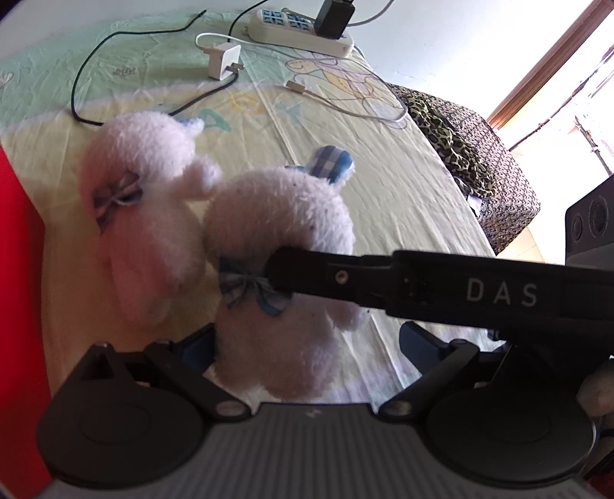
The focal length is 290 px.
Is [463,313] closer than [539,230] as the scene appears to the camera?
Yes

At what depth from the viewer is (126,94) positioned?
0.215 m

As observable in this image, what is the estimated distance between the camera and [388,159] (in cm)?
30.0

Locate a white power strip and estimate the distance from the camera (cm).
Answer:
(299, 30), 33.2 cm

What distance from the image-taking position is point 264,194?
12.0 centimetres

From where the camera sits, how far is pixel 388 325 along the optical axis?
0.209m

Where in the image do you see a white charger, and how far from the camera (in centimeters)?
(225, 61), 24.8 centimeters

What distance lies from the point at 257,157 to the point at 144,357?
194 mm

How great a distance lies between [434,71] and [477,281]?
2.996 feet

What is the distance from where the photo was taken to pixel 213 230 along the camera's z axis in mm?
124

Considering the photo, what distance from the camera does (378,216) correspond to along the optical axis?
254mm

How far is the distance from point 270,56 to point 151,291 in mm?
358

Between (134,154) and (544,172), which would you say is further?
(544,172)

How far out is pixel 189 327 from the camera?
0.516 feet

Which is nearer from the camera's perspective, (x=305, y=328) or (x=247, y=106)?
(x=305, y=328)

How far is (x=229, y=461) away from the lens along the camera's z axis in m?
0.040

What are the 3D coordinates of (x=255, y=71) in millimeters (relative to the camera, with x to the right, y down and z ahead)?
(-75, -228, 296)

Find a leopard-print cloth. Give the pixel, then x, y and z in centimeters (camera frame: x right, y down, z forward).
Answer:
[460,146], at (35.3, -26.8, 59.9)

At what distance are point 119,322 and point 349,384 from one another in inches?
6.06

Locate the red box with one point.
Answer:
(15, 268)

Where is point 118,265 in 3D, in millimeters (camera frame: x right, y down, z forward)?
(-109, 6, 130)
